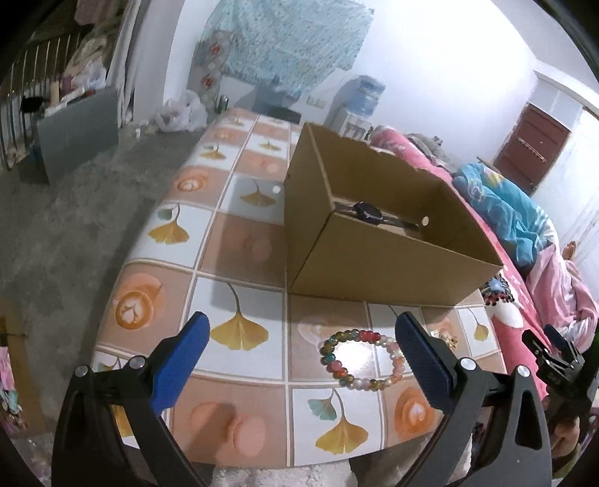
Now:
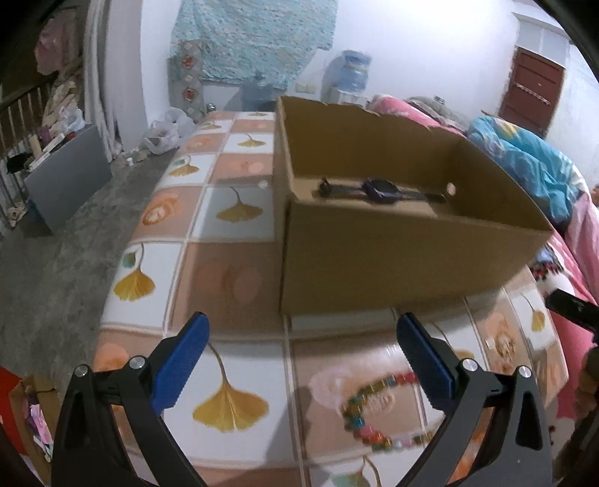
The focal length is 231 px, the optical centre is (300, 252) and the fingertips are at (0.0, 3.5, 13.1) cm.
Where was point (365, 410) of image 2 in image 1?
[336, 350]
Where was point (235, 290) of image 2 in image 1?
[253, 251]
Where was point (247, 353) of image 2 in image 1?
[257, 295]
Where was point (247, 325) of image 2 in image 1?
[259, 276]
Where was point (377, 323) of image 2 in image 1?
[350, 294]
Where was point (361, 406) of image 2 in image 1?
[333, 346]
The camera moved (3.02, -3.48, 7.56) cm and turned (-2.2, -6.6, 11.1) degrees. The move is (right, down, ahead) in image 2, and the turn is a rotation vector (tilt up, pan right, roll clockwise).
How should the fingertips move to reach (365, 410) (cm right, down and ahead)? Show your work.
Match in image 1: (336, 350)
Lens distortion: too large to triangulate
Estimated depth ≈ 13.3 cm
Right of the camera ≈ 4.6 cm
Down from the camera ≈ 11.3 cm
From the fingertips = (right, down, depth) - fingertips = (4.6, 11.3, 13.3) - (0.0, 3.5, 13.1) = (4.6, 7.8, 0.2) cm
Between the fingers? no
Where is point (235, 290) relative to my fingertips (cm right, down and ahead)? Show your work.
Match in image 1: (253, 251)
Lens distortion: small
Without the rotation = (253, 251) rotated by (2.2, 6.6, -11.1) degrees = (280, 249)
Parallax in x = 280 - 235 = 45 px
Pixels from centre = 280 - 300 = -20 px
Depth = (focal length × move right - pixels from centre × move ahead) / parallax = (231 × 3.02 - (-20) × 7.56) / 45 = (697.62 - (-151.2)) / 45 = 848.82 / 45 = 18.9 cm
Right of the camera ≈ -5.5 cm
Down from the camera ≈ 3.2 cm
From the fingertips = (right, down, depth) - fingertips = (-5.5, 3.2, 18.9) - (0.0, 3.5, 13.1) = (-5.5, -0.3, 5.8) cm
Between the fingers? no
